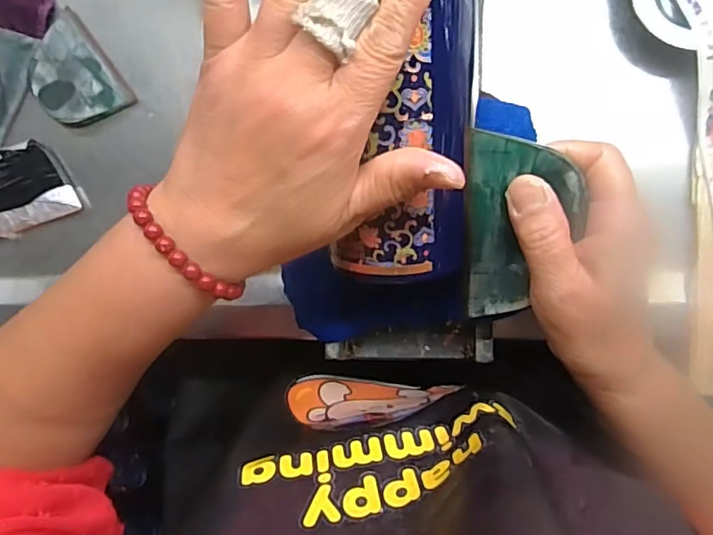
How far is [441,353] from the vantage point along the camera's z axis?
35.4 cm

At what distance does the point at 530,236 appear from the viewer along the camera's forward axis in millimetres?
251

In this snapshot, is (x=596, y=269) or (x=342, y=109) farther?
(x=596, y=269)

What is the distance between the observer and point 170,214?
0.24 metres

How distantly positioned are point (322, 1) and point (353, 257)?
0.12 m

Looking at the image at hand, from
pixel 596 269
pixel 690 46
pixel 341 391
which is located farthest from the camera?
pixel 341 391

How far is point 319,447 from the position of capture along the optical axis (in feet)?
0.97

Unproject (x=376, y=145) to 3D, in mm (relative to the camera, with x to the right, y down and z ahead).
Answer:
(9, -54, 246)

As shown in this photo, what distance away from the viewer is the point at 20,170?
411mm

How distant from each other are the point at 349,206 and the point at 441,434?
138 millimetres

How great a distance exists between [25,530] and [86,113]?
270 millimetres

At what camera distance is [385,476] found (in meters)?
0.27

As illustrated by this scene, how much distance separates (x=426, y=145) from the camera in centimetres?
24.5

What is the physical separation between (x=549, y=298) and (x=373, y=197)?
3.68 inches

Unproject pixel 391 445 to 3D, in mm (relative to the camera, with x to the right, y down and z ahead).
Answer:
(19, 93, 290)

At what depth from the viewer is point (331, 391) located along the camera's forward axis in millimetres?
389

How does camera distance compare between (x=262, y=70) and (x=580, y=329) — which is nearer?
(x=262, y=70)

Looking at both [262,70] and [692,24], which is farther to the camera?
[692,24]

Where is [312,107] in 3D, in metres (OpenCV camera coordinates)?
(-0.017, -0.061, 0.212)

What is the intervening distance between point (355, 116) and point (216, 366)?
346 millimetres

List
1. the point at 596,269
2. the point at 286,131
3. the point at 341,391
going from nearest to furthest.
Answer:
the point at 286,131, the point at 596,269, the point at 341,391

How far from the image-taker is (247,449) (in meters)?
0.30

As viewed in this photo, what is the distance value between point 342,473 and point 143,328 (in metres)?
0.12
